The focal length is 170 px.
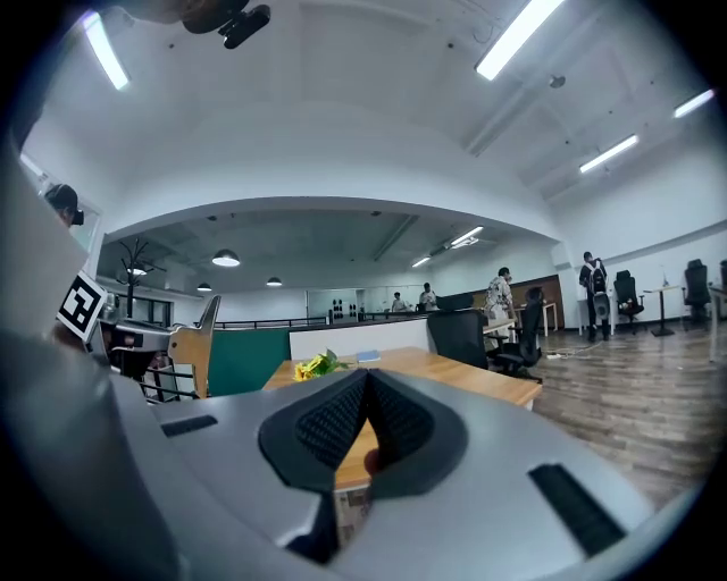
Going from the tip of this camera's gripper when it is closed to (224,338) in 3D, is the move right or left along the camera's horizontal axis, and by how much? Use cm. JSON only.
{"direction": "left", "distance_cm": 106.4}

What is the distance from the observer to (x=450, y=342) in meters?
1.31

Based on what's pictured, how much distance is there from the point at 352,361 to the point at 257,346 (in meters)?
0.72

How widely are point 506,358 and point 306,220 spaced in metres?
4.74

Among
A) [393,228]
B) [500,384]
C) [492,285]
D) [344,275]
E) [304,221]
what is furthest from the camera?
[344,275]

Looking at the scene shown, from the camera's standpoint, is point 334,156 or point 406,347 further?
point 334,156

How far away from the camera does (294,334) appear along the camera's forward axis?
1.14 m

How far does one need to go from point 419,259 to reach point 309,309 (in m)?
4.30

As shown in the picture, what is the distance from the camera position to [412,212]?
182.7 centimetres

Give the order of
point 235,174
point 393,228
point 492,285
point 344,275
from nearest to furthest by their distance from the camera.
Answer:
point 235,174 < point 492,285 < point 393,228 < point 344,275

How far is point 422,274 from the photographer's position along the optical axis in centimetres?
583.7

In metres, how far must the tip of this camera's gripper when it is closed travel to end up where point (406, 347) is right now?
1.31

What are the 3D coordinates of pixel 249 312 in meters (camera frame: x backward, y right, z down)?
(-5.210, -4.110, 0.917)

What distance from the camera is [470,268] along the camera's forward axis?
17.742 feet

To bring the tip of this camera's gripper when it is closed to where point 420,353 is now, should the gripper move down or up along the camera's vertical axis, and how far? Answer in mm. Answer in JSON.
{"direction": "down", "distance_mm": 408}

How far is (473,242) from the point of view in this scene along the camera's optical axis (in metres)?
4.42

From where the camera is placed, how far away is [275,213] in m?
3.71

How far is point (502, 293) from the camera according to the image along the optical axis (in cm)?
258.2

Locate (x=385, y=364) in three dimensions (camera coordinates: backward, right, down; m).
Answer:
(-0.942, 0.102, 0.458)

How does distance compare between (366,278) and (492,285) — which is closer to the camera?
(492,285)

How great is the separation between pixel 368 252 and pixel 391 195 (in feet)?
15.10

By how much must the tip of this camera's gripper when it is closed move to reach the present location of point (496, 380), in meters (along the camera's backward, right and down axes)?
(-0.431, 0.522, 0.326)

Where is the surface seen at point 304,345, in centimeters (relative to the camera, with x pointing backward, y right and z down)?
(-114.9, -45.1, 42.6)

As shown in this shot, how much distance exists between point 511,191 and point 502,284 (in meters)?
1.69

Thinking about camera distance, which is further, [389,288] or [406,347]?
[389,288]

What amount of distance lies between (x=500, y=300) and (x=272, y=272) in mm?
6437

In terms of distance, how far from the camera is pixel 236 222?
144.03 inches
